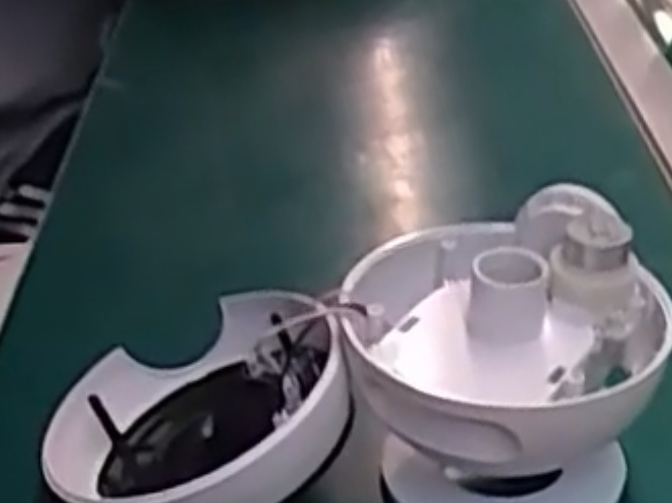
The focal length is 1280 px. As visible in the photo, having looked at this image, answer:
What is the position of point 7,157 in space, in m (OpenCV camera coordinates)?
(-0.288, -0.080, 1.147)

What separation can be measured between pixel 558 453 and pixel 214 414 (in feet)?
0.479

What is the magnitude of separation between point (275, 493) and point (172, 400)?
95 millimetres

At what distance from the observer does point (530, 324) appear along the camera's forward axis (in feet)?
1.480

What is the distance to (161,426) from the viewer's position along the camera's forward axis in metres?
0.505

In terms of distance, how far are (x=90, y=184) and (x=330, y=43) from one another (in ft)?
0.791

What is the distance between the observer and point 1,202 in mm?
1169

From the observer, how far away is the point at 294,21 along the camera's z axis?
1015 mm

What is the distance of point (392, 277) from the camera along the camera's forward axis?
1.565 feet

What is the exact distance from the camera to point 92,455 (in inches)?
19.54

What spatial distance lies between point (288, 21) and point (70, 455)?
57.1cm

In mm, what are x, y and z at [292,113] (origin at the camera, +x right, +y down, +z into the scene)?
(-31, -99, 943)

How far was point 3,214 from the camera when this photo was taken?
1.160 m

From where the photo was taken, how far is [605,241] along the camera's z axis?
1.488 ft

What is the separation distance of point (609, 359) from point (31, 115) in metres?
0.799

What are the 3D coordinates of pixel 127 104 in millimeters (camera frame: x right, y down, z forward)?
(-142, -99, 896)

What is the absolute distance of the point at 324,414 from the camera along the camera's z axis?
0.439 m
